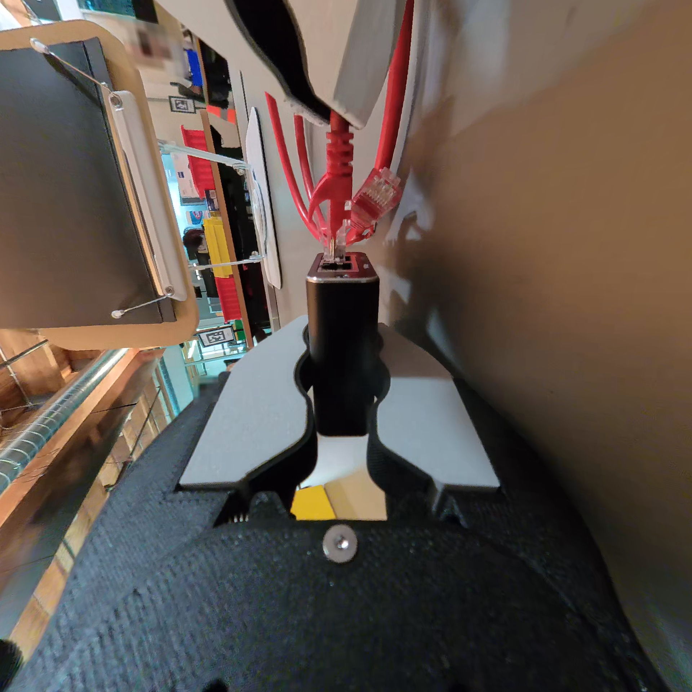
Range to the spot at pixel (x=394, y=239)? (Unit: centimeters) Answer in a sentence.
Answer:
The range from the camera to the spot at pixel (x=394, y=239) is 12.5 centimeters.
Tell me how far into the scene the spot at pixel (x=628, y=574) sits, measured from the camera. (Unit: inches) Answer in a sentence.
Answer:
The spot at pixel (x=628, y=574) is at a depth of 2.5 inches.
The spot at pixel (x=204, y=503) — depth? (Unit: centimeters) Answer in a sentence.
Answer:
From where the picture was taken, the spot at pixel (x=204, y=503) is about 6.0 centimeters away.
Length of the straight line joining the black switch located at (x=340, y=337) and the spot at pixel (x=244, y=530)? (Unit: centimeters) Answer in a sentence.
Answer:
The direct distance between the black switch located at (x=340, y=337) and the spot at pixel (x=244, y=530) works out to 5.4 centimeters.
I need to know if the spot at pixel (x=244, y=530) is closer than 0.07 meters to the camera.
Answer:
Yes.
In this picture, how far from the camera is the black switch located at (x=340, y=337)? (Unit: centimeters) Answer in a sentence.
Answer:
Measured from the camera, the black switch located at (x=340, y=337) is 8.9 centimeters away.
